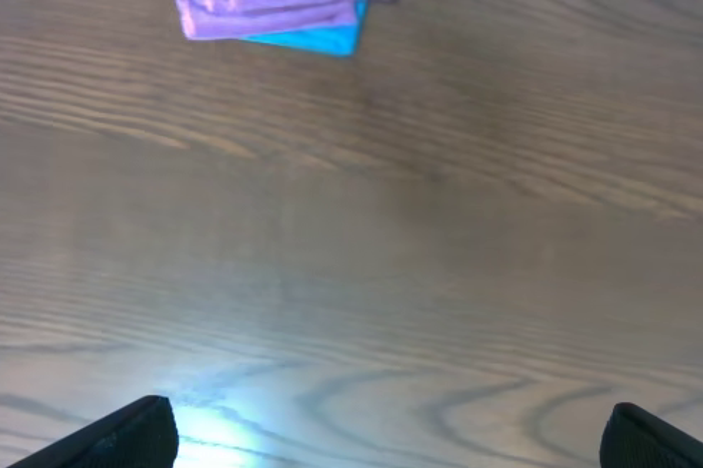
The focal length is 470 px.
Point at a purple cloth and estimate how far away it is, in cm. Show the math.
Pixel: (265, 22)
Endpoints: (182, 20), (357, 20)
Apparent size = 357 - 182 = 175 px
Physical size ≈ 15.1 cm
Distance = focal length · physical size / apparent size = 470 · 15.1 / 175 = 40.6 cm
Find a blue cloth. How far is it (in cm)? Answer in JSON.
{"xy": [335, 40], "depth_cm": 43.3}
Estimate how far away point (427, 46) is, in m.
0.46
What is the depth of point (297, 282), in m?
0.42
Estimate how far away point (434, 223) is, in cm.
44.5
